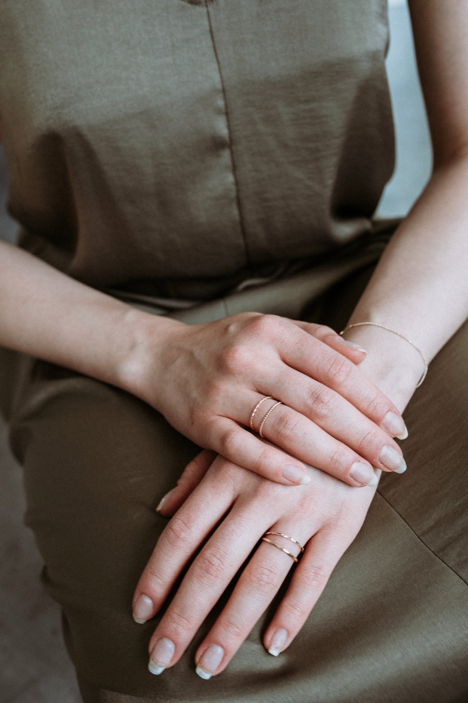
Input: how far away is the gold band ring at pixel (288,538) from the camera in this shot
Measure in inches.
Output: It's about 13.0 in away.
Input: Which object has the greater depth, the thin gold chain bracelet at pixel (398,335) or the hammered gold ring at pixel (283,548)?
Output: The thin gold chain bracelet is further away.
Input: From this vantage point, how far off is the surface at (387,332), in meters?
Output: About 0.385 m from the camera.
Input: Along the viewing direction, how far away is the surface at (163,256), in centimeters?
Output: 43.5 cm.
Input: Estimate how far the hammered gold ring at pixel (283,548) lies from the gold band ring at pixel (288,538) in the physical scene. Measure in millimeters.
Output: 5 mm
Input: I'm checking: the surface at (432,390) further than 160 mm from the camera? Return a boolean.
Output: true
